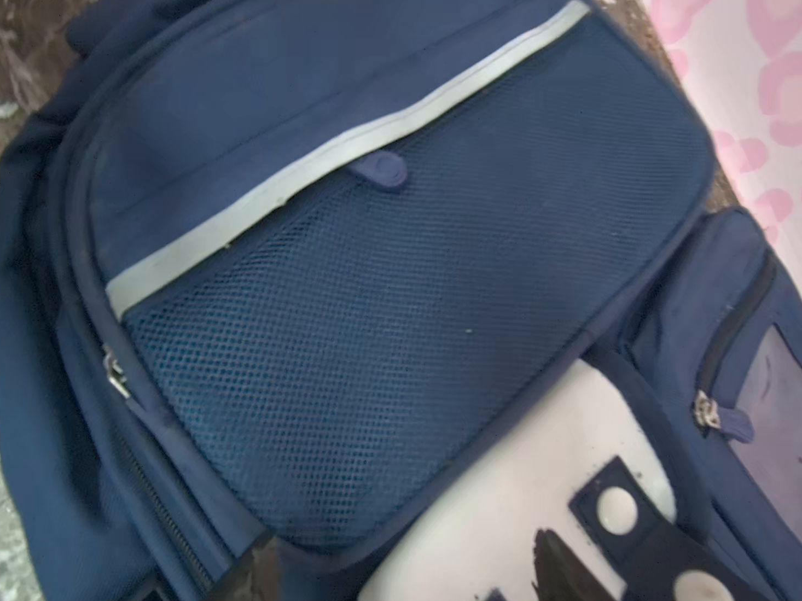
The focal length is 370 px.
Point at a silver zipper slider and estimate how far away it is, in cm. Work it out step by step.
Location: (114, 373)
Edges: (103, 345), (124, 398)
Span in the image = √((124 - 103)² + (398 - 345)²) = 57 px
True span ≈ 1.6 cm
Depth = focal length · true span / span in the image = 370 · 1.6 / 57 = 10.4 cm
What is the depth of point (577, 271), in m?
0.142
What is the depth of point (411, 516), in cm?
11.0
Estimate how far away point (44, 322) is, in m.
0.129
